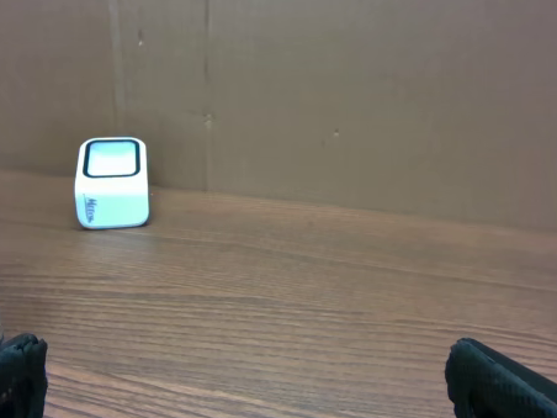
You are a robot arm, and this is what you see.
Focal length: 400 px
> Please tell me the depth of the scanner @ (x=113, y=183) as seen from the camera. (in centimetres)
49.7 centimetres
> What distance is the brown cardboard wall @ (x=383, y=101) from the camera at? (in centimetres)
56.3 centimetres
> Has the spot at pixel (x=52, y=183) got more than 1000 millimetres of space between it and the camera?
no
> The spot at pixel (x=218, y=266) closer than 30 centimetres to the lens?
no
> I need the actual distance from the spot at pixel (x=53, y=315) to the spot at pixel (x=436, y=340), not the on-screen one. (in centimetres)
35.5 centimetres
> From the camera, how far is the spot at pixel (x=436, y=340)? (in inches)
14.7 inches
